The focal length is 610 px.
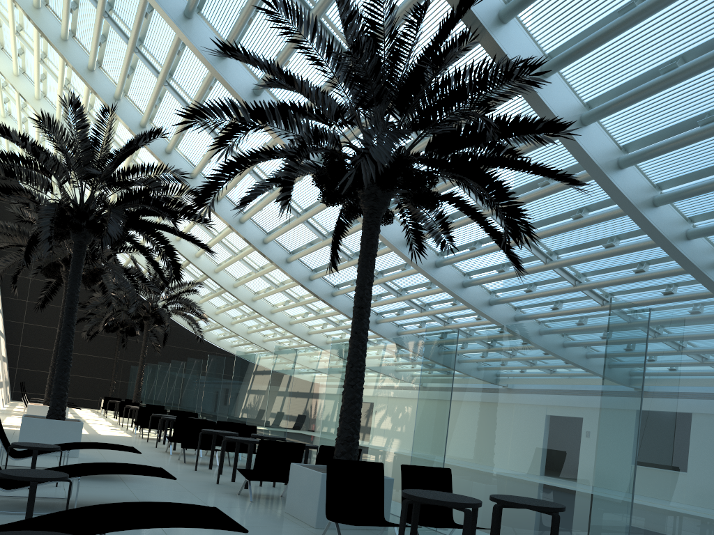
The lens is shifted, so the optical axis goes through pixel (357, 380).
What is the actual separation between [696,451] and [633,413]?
0.62 metres

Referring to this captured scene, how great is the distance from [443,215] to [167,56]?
8.57 meters

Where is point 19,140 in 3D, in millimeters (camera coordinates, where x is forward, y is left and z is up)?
(10196, 5654, 4032)

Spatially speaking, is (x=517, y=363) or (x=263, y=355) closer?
(x=517, y=363)

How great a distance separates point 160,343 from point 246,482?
93.4 feet

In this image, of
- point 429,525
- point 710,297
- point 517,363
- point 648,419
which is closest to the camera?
point 648,419

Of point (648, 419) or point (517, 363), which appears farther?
point (517, 363)

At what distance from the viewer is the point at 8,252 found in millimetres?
32445

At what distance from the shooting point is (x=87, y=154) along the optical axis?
36.1 feet

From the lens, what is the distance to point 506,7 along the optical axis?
8.17 meters

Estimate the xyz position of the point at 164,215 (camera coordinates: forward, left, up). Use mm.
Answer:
(11247, 3567, 3054)

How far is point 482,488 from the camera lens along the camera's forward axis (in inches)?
283

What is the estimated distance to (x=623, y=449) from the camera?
5.35 m

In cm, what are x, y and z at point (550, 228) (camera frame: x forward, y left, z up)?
(1177, -375, 294)

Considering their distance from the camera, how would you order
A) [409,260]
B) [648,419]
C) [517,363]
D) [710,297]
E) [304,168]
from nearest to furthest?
[648,419]
[517,363]
[304,168]
[710,297]
[409,260]

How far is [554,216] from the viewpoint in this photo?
11.9 metres

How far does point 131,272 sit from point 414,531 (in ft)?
46.2

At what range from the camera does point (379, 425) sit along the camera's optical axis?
31.2ft

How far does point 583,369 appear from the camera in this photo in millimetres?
6089

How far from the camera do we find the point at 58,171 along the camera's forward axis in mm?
10724

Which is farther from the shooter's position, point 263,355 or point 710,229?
point 263,355

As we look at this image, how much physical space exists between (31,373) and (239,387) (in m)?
22.9

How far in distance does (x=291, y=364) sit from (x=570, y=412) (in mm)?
7733
